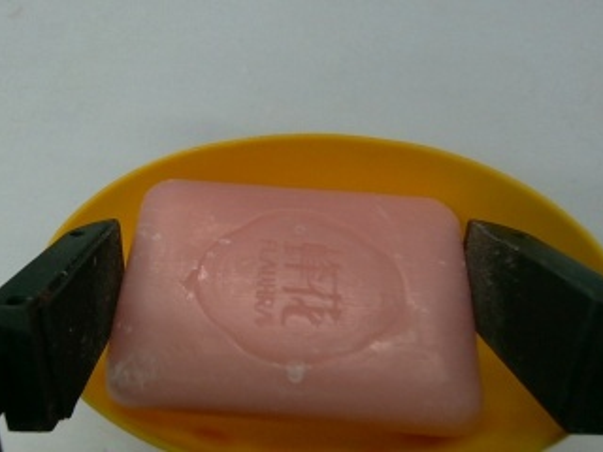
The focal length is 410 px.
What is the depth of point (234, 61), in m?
0.189
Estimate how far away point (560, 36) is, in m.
0.166
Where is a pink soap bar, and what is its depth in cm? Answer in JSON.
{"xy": [296, 311], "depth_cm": 7.3}
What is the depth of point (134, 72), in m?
0.197
